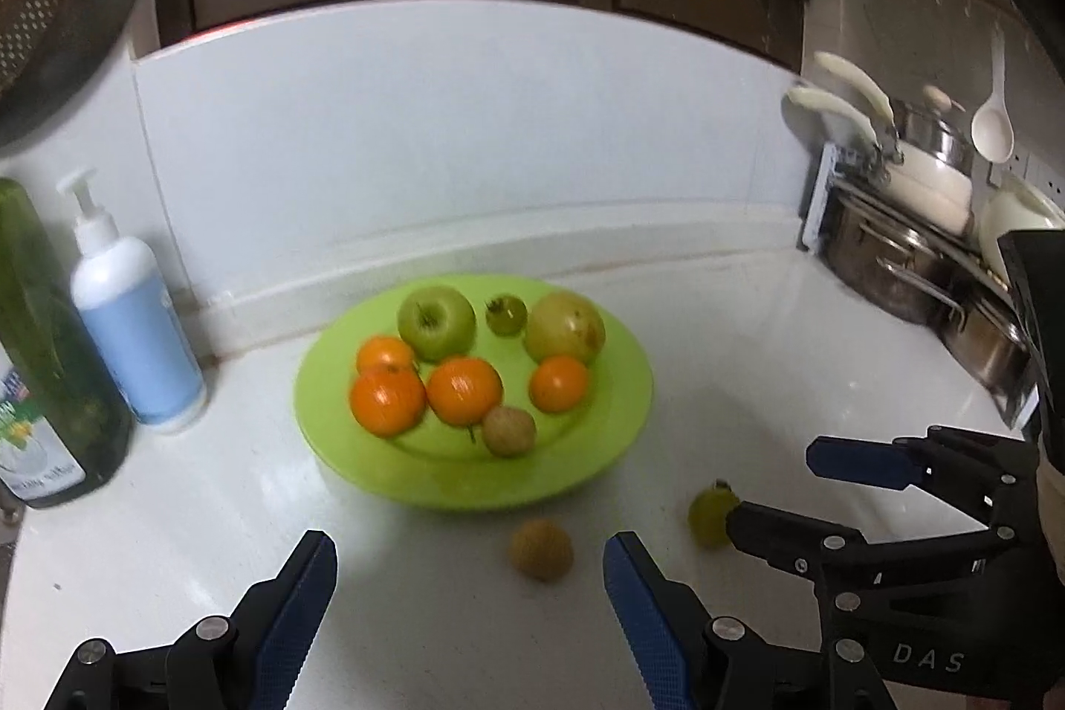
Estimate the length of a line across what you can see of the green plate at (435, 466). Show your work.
Actual size ≈ 21.3 cm
Opposite edges: (294, 392), (652, 392)
Apparent size = 652 − 294 = 358 px
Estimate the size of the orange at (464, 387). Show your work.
Actual size ≈ 3.9 cm
Opposite edges: (436, 414), (490, 364)
Apparent size = √((490 − 436)² + (414 − 364)²) = 74 px
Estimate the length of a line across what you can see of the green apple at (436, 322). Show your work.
Actual size ≈ 4.8 cm
Opposite edges: (400, 335), (473, 310)
Apparent size = √((473 − 400)² + (335 − 310)²) = 77 px
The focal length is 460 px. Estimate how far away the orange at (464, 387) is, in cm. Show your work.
Distance from the camera = focal length × actual size ÷ apparent size = 460 × 3.9 ÷ 74 = 24.2 cm
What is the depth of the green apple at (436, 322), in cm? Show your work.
Distance from the camera = focal length × actual size ÷ apparent size = 460 × 4.8 ÷ 77 = 28.7 cm
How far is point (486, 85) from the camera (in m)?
0.273
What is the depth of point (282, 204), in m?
0.285
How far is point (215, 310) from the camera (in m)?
0.304
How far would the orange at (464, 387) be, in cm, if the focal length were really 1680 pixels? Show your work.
Distance from the camera = focal length × actual size ÷ apparent size = 1680 × 3.9 ÷ 74 = 88.5 cm
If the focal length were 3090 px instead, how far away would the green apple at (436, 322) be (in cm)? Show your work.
Distance from the camera = focal length × actual size ÷ apparent size = 3090 × 4.8 ÷ 77 = 192.6 cm
